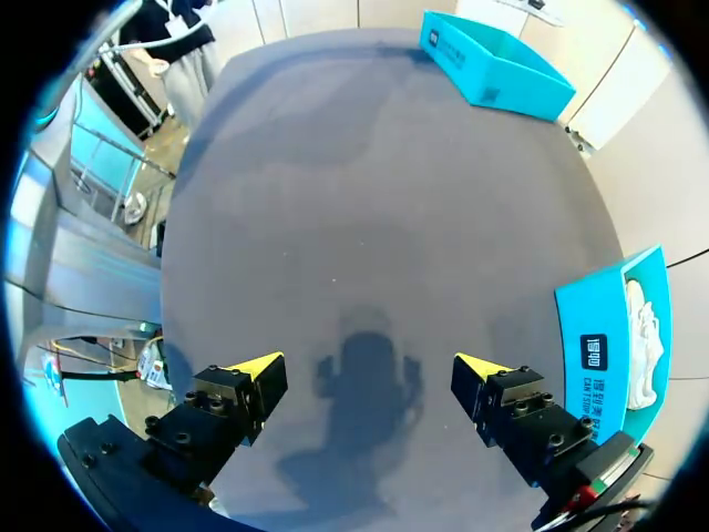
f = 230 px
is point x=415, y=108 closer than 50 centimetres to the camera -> yes
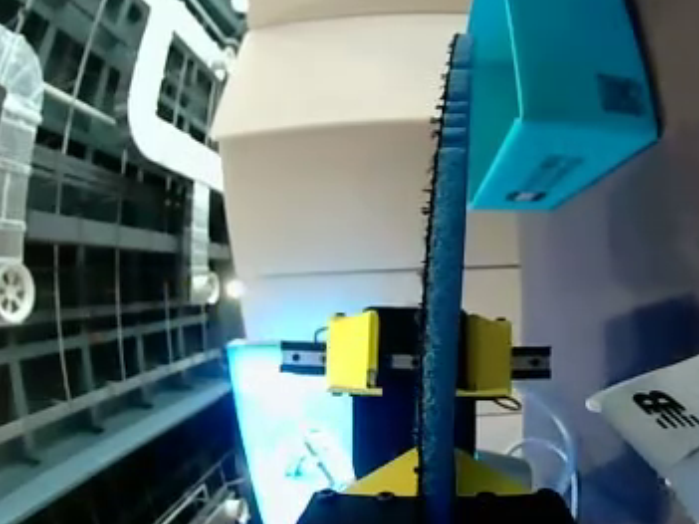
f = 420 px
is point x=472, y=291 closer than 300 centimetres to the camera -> yes
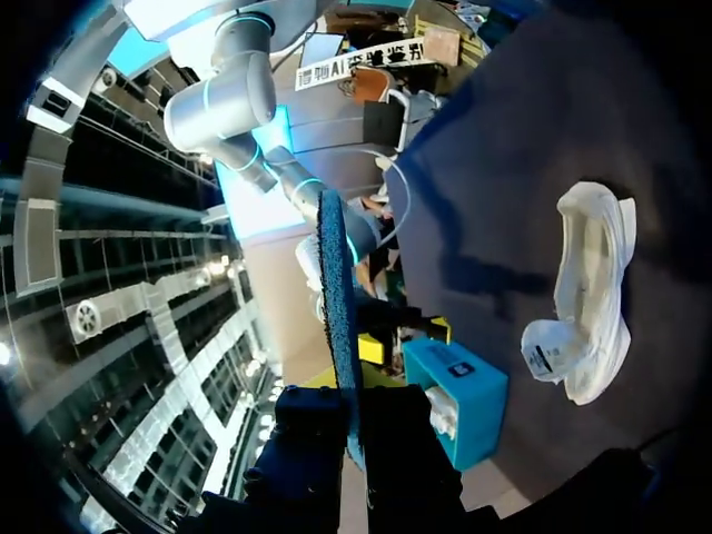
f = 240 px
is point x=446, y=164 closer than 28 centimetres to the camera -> no
